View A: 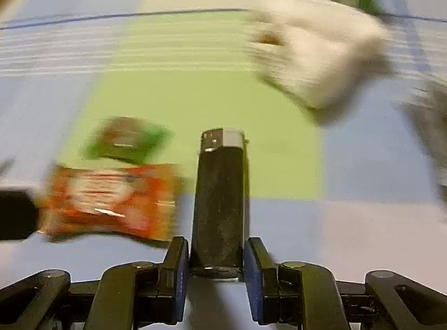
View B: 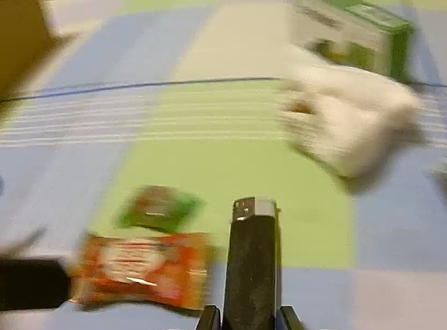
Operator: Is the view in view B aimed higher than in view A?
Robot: yes
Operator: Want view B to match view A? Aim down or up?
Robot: down
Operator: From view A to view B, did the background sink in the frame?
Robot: yes
